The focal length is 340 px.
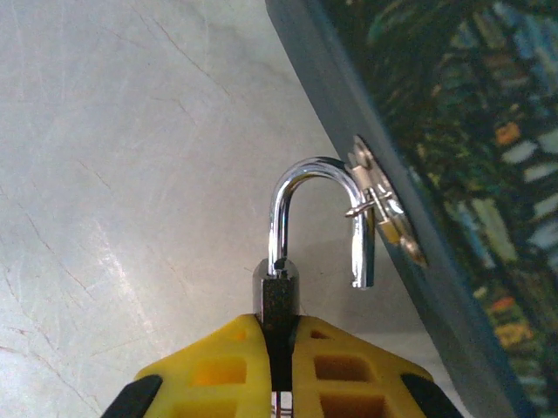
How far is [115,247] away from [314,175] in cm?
8.5

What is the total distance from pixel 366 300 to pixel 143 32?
12.6 cm

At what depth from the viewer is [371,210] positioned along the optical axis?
77 mm

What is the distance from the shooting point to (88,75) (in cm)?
13.0

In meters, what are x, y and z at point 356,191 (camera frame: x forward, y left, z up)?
(0.078, -0.019, 0.004)

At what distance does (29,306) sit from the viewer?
0.438 feet

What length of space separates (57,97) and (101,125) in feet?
0.074

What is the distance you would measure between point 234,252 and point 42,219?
0.079m

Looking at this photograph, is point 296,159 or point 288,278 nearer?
point 288,278

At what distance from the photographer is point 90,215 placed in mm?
130

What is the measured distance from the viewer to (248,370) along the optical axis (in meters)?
0.066

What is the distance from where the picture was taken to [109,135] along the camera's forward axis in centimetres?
12.9

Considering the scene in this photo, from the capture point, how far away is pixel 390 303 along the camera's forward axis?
0.373 feet

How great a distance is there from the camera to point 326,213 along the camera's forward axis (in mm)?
117

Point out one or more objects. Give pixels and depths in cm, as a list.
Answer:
- padlock [288,279]: 8.7 cm

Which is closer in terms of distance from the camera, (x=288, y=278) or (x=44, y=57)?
(x=288, y=278)

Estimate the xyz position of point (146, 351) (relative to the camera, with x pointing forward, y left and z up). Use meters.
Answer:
(0.126, 0.048, -0.052)
